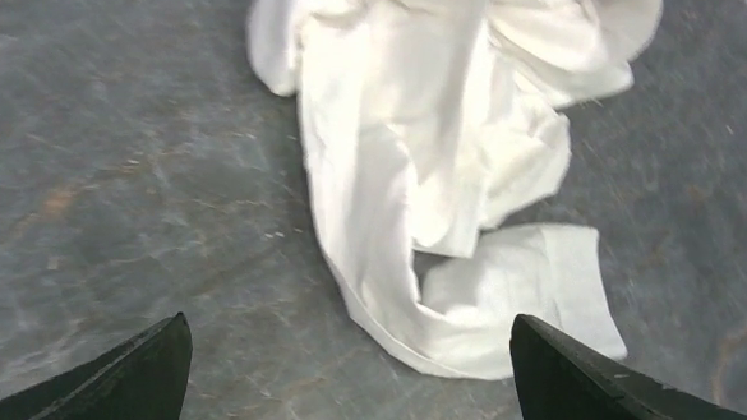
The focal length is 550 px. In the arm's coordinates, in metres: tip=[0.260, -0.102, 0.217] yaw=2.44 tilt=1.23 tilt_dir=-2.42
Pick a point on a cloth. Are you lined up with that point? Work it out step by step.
Cloth: at (433, 46)
Spot straight below the gripper: (222, 388)
Gap right in the image ≈ 0.123 m
Gap up in the image ≈ 0.236 m
Image right, in the arm's axes = (cos(yaw), sin(yaw)) = (cos(2.44), sin(2.44)) = (-0.764, 0.645)
Image up, in the arm's axes = (-sin(yaw), cos(yaw)) = (-0.645, -0.764)
Move = gap right × image right + gap up × image up = 0.123 × (-0.764, 0.645) + 0.236 × (-0.645, -0.764) = (-0.246, -0.101) m
Target = tip + move = (0.260, -0.102) + (-0.246, -0.101) = (0.014, -0.203) m
Length of the move = √((-0.246)² + (-0.101)²) = 0.266 m
Lined up (within 0.02 m)? 0.266 ≥ 0.02, so no
